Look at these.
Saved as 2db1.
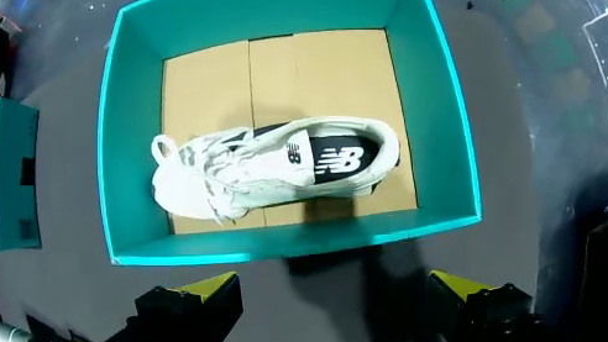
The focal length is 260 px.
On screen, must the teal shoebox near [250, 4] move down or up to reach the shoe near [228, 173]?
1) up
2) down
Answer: 2) down
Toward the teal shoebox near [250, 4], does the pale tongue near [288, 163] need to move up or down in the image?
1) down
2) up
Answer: 2) up
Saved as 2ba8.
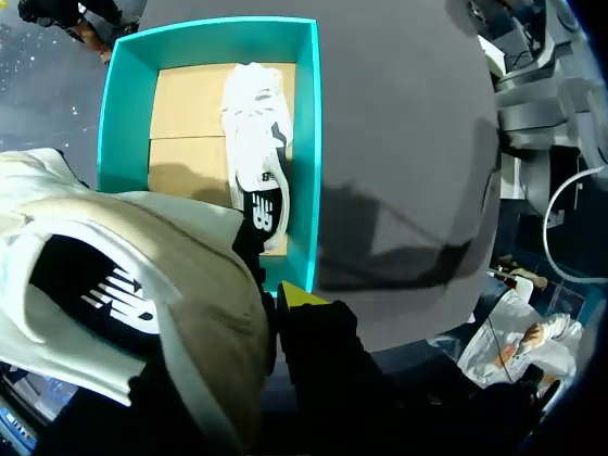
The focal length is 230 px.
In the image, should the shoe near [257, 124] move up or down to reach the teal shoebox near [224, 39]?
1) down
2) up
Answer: 2) up
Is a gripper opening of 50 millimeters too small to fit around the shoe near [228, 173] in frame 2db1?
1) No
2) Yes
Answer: 2) Yes
